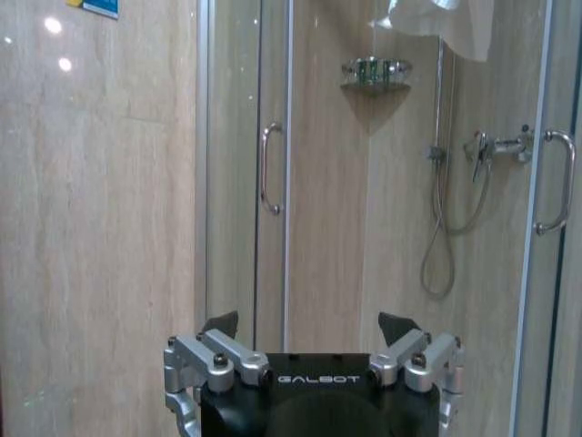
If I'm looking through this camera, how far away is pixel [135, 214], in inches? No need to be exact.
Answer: 36 inches or so.
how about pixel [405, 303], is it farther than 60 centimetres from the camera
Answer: Yes
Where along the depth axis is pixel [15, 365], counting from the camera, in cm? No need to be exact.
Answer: 79 centimetres, roughly.
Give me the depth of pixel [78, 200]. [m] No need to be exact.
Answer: Depth: 0.84 metres.
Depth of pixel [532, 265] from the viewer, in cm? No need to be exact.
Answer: Estimated at 59 centimetres.
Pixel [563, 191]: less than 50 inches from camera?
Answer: Yes
